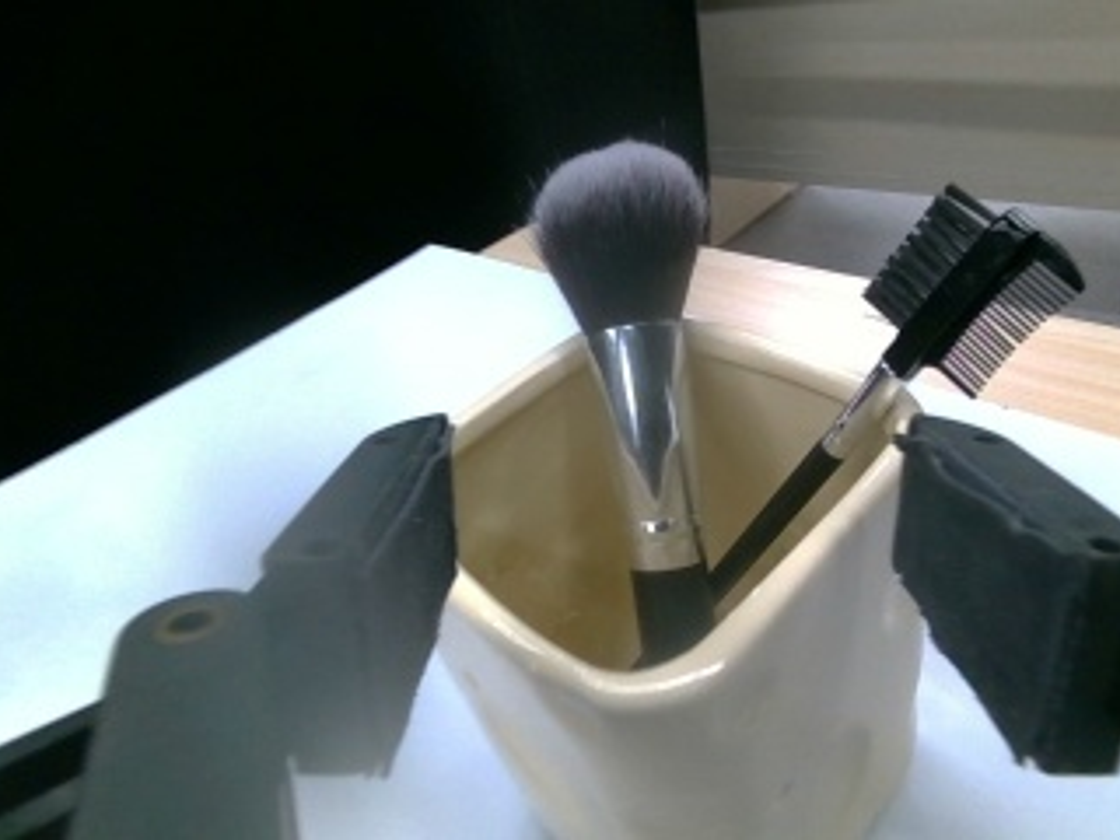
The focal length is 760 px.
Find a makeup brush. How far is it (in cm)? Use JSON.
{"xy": [621, 204], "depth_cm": 15.1}
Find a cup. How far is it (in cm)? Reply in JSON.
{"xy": [740, 743], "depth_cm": 11.1}
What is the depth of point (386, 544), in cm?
7.3
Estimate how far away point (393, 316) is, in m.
0.460
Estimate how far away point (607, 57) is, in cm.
117.0
